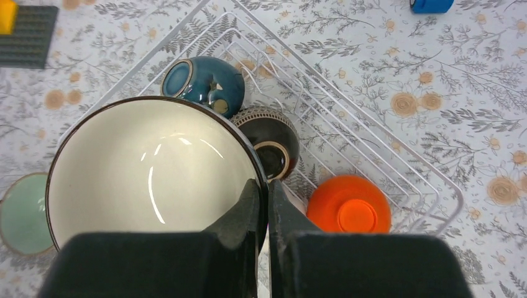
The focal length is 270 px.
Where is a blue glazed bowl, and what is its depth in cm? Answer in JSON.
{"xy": [205, 81], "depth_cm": 33.0}
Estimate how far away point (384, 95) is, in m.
0.422
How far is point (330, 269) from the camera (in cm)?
3.1
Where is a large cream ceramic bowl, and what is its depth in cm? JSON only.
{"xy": [155, 174], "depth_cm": 16.7}
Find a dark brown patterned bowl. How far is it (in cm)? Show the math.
Pixel: (270, 139)
Endpoints: (251, 106), (292, 169)
Apparent size = sqrt((292 - 251)**2 + (169 - 106)**2) = 75 px
Physical size ~ 9.4 cm
Depth = focal length * physical size / apparent size = 270 * 9.4 / 75 = 33.8 cm
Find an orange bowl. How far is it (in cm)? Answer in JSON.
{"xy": [348, 208], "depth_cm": 32.3}
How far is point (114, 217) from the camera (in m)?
0.157
